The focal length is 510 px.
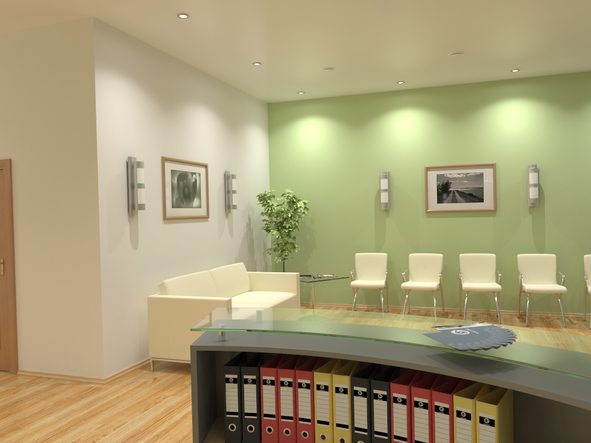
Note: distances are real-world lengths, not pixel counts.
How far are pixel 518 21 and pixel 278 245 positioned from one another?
4.45 meters

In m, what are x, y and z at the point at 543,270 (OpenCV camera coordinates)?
(3.39, 0.67, 6.99)

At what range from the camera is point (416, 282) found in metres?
7.35

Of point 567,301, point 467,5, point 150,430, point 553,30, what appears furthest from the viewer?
point 567,301

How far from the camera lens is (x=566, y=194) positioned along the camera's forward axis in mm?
7052

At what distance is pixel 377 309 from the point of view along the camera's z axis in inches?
311

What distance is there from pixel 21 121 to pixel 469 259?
586cm

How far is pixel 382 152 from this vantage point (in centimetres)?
788

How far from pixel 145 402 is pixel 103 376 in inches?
28.3

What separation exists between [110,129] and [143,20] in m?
1.06

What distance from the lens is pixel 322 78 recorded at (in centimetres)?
700

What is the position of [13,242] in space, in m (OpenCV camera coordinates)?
(-2.76, 0.21, 5.02)

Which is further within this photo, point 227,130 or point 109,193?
point 227,130

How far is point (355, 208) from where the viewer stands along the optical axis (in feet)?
26.4

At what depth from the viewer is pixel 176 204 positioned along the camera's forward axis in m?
5.87

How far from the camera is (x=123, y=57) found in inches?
198

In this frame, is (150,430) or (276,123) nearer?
(150,430)

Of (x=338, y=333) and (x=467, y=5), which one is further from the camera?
(x=467, y=5)

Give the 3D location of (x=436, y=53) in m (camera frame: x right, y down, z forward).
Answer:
(1.64, -1.96, 5.97)

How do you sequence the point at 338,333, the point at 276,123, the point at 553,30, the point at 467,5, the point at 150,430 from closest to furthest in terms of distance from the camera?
the point at 338,333
the point at 150,430
the point at 467,5
the point at 553,30
the point at 276,123

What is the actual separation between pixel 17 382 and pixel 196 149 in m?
3.16

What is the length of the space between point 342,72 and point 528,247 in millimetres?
3576

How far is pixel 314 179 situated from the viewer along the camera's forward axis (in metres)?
8.25
